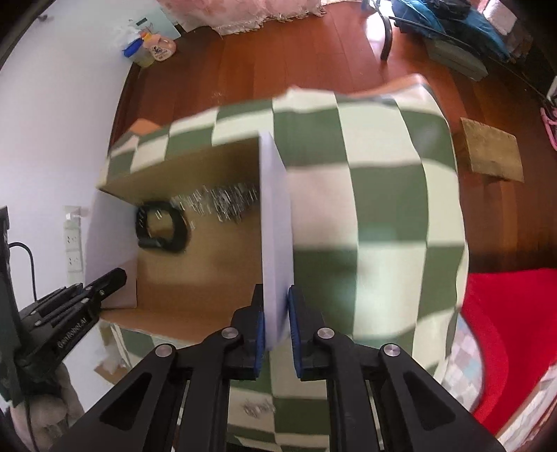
Is the bench at (383, 226) at less than 400mm from the camera? Reply YES or NO.
YES
Which is the more distant of pixel (315, 343) and pixel (426, 115)?
pixel (426, 115)
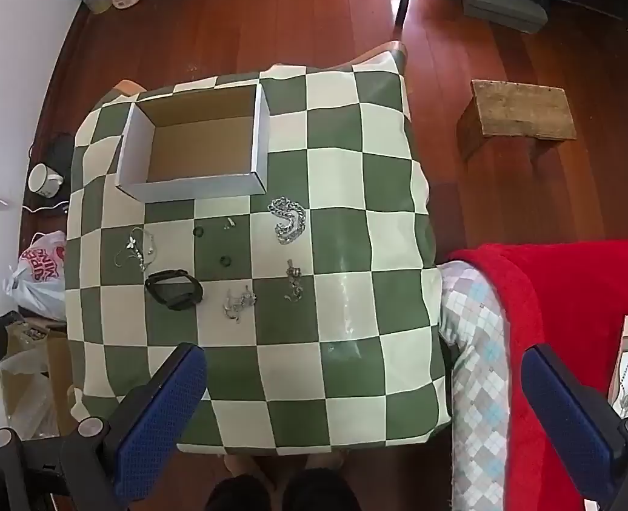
Is pixel (225, 59) at less than 500mm from the camera? Reply YES or NO.
NO
Which is the more distant of pixel (314, 483) and the red blanket at (578, 312)?
pixel (314, 483)
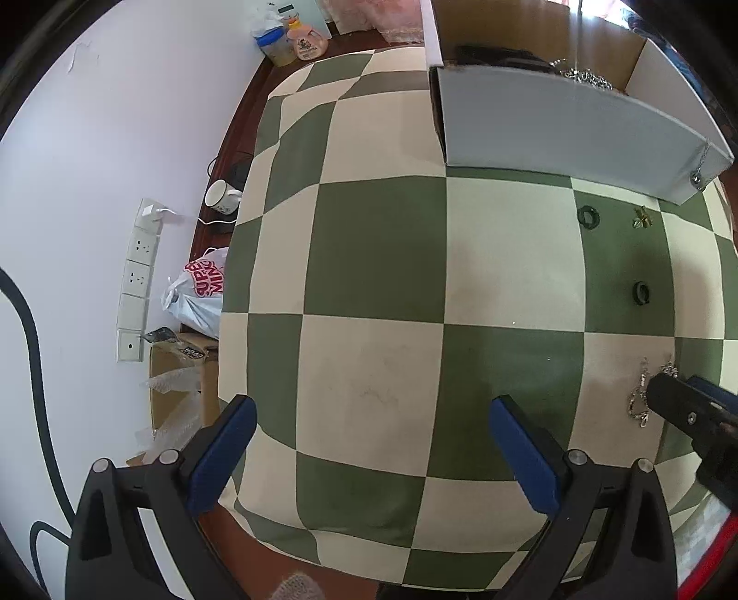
Is pixel (246, 200) at less than 100mm from the camera? Reply YES or NO.
NO
Which is the more distant of pixel (432, 202) and pixel (550, 129)?
pixel (432, 202)
